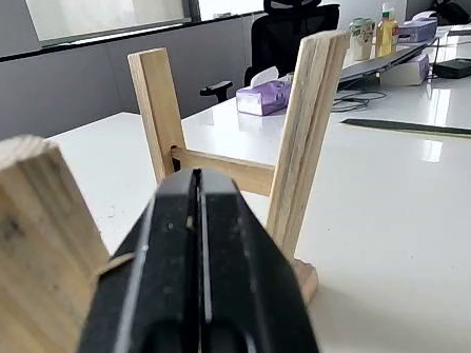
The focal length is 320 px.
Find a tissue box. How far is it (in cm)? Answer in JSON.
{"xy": [265, 98], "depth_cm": 78.5}
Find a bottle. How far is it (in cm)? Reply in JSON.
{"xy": [387, 30], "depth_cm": 108.1}
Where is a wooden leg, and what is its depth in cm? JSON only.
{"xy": [324, 50], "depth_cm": 19.2}
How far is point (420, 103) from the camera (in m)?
0.700
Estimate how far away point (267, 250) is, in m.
0.068
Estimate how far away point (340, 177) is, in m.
0.472
